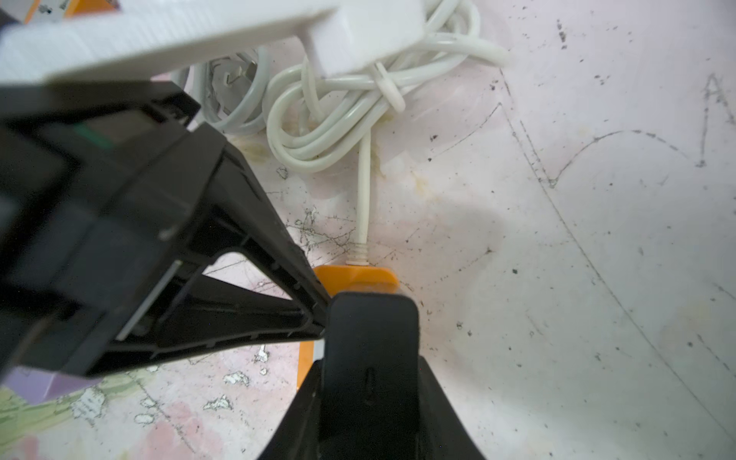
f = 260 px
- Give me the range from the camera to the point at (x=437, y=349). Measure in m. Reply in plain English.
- 0.148 m or so.
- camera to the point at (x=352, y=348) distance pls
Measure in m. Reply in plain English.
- About 0.079 m.
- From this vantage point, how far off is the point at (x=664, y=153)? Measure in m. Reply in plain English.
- Its depth is about 0.140 m.
